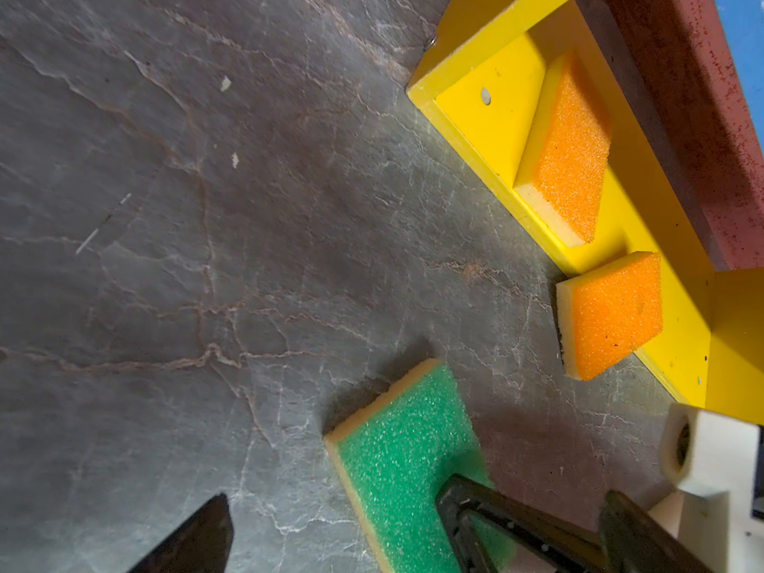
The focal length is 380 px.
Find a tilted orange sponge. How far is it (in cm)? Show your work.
Position in the image: (612, 314)
Edges: (593, 269), (630, 353)
Span in pixels = sqrt((630 - 593)^2 + (353 - 269)^2) = 92 px
Actual span ≈ 7.7 cm
Distance = focal length * actual span / span in pixels = 380 * 7.7 / 92 = 31.8 cm
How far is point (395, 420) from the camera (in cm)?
17.2
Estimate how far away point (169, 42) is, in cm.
14.3
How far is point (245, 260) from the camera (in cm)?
15.5
